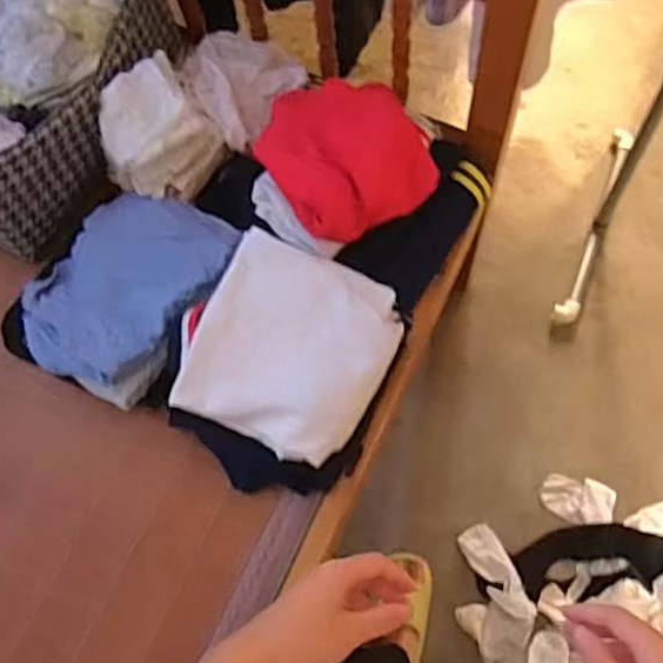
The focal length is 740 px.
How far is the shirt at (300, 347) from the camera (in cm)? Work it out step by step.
Endpoints: (334, 261), (247, 438)
True size ≈ 22.6 cm
Size in the image = √((334 − 247)² + (438 − 261)²) = 197 px
Distance = focal length × true size ÷ size in the image = 740 × 22.6 ÷ 197 = 84.9 cm
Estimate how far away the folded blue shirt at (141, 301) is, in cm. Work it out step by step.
Endpoints: (179, 201), (67, 380)
True size ≈ 26.3 cm
Size in the image = √((179 − 67)² + (380 − 201)²) = 211 px
Distance = focal length × true size ÷ size in the image = 740 × 26.3 ÷ 211 = 92.2 cm
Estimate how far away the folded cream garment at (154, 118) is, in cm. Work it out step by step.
Endpoints: (111, 80), (193, 196)
True size ≈ 18.4 cm
Size in the image = √((193 − 111)² + (196 − 80)²) = 142 px
Distance = focal length × true size ÷ size in the image = 740 × 18.4 ÷ 142 = 95.9 cm
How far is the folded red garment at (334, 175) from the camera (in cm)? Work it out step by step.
Endpoints: (300, 88), (391, 222)
True size ≈ 20.0 cm
Size in the image = √((391 − 300)² + (222 − 88)²) = 162 px
Distance = focal length × true size ÷ size in the image = 740 × 20.0 ÷ 162 = 91.4 cm
